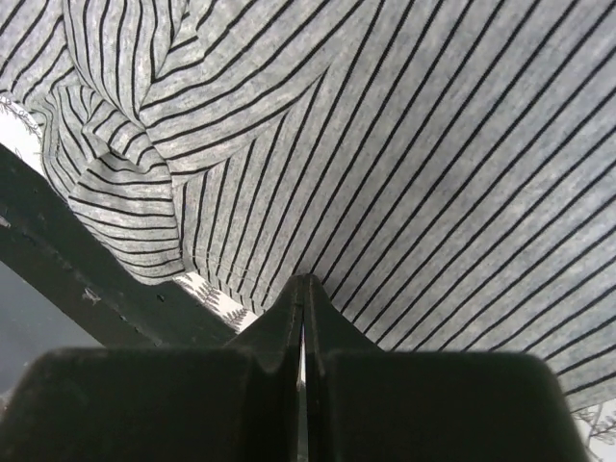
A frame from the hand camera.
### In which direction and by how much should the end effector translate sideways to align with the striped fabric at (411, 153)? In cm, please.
3.3 cm right

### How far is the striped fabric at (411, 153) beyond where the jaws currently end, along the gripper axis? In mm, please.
14 mm

